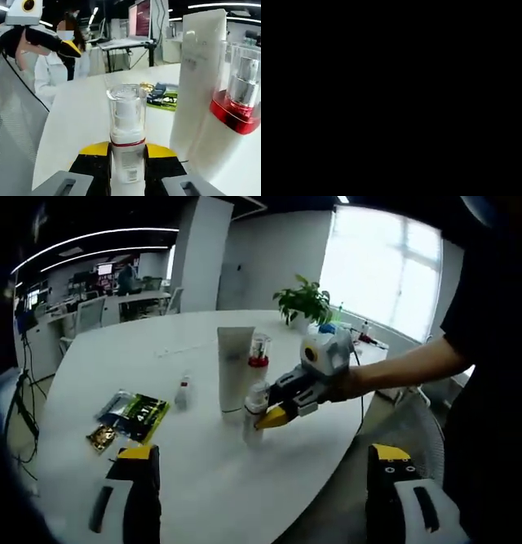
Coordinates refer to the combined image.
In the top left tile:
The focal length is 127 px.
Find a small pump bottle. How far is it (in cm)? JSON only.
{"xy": [127, 134], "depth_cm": 8.6}
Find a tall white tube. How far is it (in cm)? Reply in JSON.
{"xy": [201, 85], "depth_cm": 8.8}
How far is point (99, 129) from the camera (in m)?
0.232
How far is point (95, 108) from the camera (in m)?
0.306
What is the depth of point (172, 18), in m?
4.726
